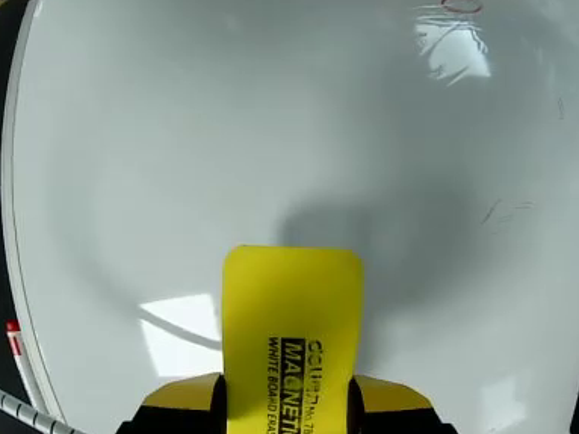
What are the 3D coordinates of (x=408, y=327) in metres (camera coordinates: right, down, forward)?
(0.070, 0.064, 0.169)

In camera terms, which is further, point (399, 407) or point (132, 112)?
point (132, 112)

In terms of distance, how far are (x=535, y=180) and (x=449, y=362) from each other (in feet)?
0.45

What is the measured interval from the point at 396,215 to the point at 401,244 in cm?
1.6

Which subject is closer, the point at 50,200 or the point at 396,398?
the point at 396,398

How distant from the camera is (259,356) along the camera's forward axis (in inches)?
3.93

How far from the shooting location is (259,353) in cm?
10.0

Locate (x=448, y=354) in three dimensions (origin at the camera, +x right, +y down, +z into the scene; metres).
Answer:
(0.100, 0.084, 0.168)

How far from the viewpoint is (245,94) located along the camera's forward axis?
17.8 centimetres

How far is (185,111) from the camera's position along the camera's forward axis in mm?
178

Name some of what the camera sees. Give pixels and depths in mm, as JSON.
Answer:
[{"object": "whiteboard", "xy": [250, 100], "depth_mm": 178}, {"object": "eraser", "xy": [292, 356], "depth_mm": 99}]

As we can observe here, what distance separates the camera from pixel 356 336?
0.10 metres

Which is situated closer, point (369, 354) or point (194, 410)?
point (194, 410)

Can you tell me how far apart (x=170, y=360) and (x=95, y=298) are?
6.3cm

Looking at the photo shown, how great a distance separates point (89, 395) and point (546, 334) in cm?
33.8

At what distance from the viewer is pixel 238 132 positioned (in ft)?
0.58

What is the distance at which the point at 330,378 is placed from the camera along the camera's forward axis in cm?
9.8

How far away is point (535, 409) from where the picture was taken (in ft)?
0.54
